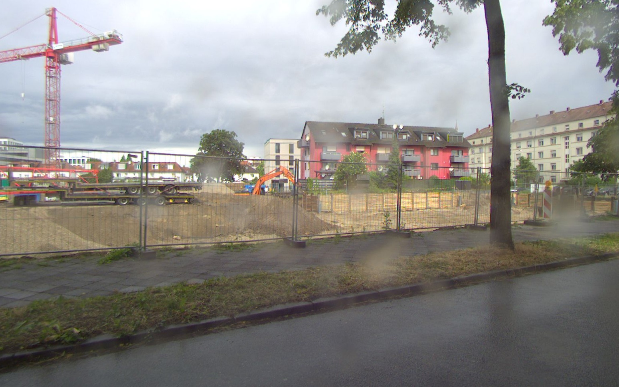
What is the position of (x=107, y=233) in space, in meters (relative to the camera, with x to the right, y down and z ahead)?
(-14.06, 2.63, 27.07)

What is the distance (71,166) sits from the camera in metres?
31.7

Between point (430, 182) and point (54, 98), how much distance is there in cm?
7389

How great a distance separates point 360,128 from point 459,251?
68.9 metres

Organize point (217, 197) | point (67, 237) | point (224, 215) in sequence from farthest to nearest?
1. point (217, 197)
2. point (224, 215)
3. point (67, 237)

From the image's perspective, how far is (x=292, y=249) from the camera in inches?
344

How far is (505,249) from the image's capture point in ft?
26.3

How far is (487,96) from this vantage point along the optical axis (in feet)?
26.5

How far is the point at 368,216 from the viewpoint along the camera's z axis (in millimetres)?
42966

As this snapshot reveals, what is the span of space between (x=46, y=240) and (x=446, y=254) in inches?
679

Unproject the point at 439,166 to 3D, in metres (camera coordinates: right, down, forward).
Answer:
(26.16, -5.21, 80.10)

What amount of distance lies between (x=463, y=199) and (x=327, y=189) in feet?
88.3

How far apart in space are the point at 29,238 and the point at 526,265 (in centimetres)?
1907

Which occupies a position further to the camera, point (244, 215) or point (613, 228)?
point (244, 215)

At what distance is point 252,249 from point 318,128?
6829 centimetres

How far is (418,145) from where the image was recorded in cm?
7986

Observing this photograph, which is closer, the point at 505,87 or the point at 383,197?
the point at 505,87

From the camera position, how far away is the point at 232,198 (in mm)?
37026

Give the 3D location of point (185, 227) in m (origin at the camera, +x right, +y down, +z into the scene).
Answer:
(-9.67, 2.57, 30.40)

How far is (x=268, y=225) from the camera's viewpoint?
32.4m

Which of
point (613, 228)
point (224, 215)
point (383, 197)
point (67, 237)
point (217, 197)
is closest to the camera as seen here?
point (613, 228)

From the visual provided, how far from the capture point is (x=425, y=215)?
44920 mm

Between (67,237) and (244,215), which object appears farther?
(244,215)
